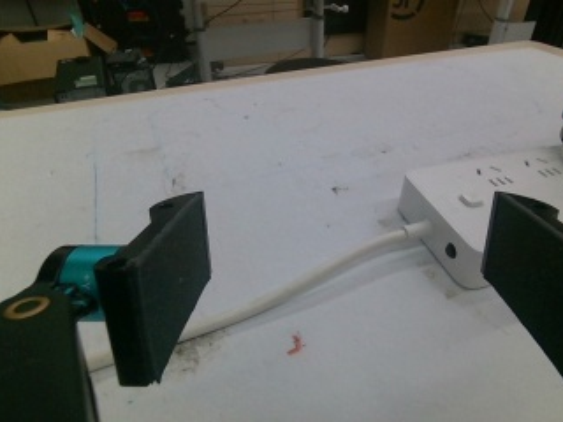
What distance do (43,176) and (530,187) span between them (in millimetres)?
369

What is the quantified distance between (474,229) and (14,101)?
8.033 feet

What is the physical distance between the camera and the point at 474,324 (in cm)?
19.4

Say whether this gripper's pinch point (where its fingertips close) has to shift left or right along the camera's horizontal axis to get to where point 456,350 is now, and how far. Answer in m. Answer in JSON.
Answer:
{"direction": "right", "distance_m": 0.069}

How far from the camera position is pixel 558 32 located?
1.222m

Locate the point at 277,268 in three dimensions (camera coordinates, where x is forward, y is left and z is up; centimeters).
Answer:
(23.4, 0.2, -3.5)

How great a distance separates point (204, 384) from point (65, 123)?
334 mm

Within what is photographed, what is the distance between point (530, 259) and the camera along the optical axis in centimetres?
8.5

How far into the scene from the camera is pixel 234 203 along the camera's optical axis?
0.288 meters

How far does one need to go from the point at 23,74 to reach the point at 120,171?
7.222 ft

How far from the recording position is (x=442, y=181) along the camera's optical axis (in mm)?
247

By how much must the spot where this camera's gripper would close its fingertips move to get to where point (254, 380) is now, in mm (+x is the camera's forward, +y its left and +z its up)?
(67, 32, -72)

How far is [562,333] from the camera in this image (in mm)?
74

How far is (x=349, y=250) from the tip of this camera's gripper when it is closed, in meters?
0.112

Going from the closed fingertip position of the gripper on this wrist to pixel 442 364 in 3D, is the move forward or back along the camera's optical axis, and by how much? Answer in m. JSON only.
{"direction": "forward", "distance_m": 0.066}

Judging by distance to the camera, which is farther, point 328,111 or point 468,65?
point 468,65

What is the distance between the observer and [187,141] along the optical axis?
0.366 m

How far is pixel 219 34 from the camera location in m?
1.802

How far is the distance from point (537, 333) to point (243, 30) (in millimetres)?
1974

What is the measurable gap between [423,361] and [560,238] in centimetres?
12.7

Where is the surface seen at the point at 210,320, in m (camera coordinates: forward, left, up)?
(0.201, 0.036, -0.057)

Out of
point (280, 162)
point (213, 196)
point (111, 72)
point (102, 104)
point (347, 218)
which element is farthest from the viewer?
point (111, 72)

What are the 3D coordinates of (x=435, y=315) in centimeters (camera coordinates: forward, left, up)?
(20.0, -8.4, -5.7)

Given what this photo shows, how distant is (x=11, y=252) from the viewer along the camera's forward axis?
0.838ft

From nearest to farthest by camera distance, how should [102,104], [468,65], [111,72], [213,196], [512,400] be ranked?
[512,400]
[213,196]
[102,104]
[468,65]
[111,72]

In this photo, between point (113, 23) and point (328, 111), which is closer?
point (328, 111)

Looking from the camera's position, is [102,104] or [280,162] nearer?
[280,162]
